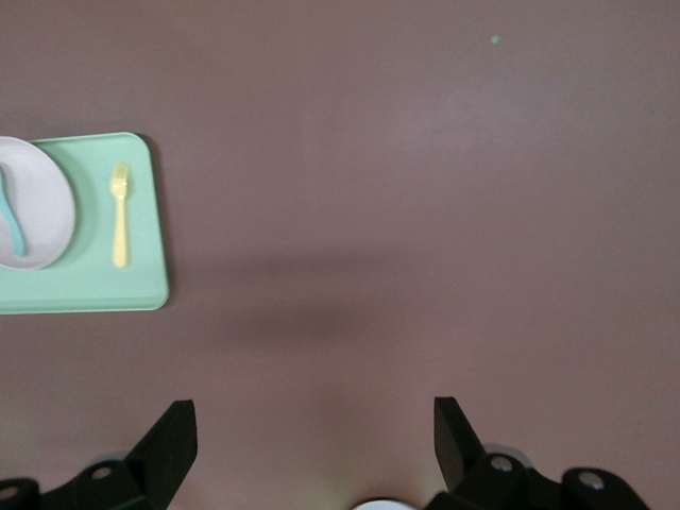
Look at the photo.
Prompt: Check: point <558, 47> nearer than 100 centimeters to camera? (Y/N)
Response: Y

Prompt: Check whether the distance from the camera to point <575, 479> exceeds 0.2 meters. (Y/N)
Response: N

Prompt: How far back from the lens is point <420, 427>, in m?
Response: 0.615 meters

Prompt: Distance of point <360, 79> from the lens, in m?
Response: 0.534 meters

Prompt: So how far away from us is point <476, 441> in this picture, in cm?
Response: 11.7 centimeters

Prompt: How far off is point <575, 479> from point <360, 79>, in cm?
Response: 52.3 centimeters

